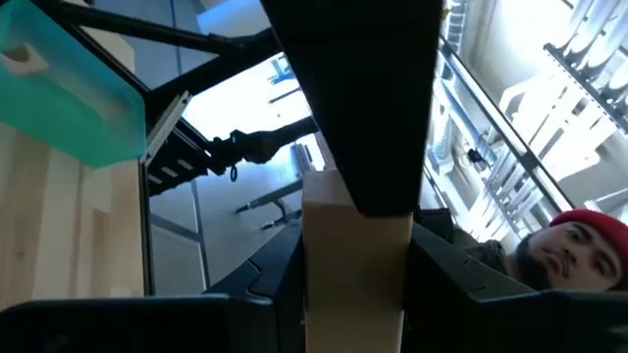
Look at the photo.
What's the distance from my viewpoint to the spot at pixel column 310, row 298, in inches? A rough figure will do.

4 inches

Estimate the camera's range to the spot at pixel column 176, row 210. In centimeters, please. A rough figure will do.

202 centimeters

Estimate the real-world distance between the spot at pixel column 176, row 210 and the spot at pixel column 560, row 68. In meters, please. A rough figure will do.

2.72 meters

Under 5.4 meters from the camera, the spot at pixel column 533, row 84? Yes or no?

Yes

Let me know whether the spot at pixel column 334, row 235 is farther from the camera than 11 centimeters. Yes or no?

No

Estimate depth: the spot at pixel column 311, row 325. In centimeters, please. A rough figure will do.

9 centimeters

